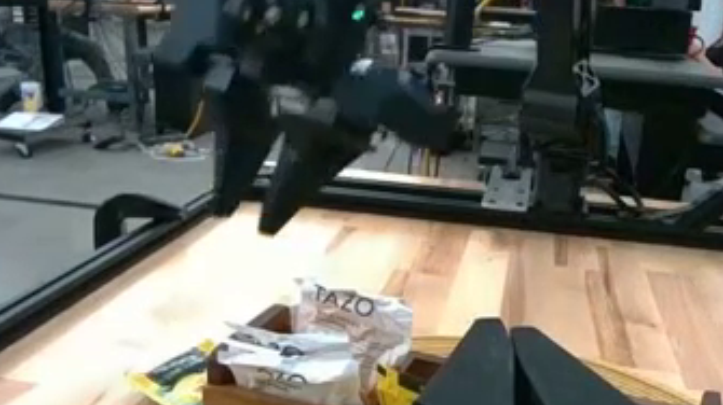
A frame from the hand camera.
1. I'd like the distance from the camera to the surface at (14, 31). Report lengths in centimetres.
466
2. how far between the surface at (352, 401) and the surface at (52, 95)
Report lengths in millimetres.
4690
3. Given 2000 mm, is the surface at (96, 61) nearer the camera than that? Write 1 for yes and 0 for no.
0
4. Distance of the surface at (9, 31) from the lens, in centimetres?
466
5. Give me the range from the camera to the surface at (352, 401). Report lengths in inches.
15
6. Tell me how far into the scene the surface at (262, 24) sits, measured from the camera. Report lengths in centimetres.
38
